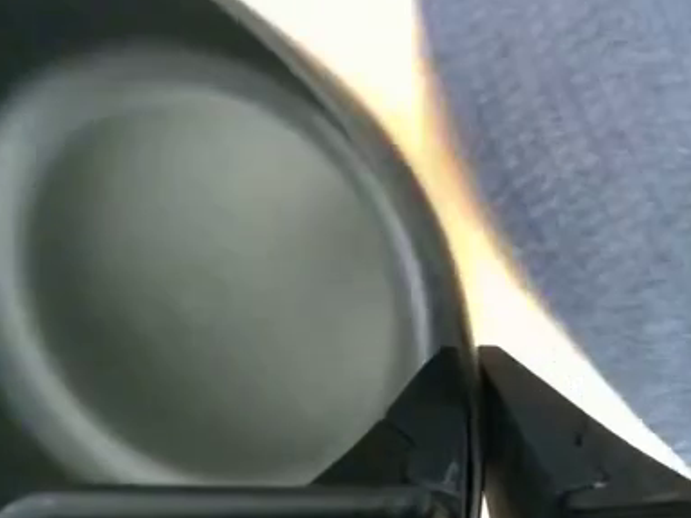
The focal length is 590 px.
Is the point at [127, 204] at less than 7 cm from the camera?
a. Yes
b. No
b
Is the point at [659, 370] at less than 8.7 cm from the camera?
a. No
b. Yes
a
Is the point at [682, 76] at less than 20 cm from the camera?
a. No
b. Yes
b
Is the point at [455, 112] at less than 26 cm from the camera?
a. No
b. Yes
b
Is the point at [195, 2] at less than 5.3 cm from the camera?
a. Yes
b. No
b
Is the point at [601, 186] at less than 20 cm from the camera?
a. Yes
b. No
a
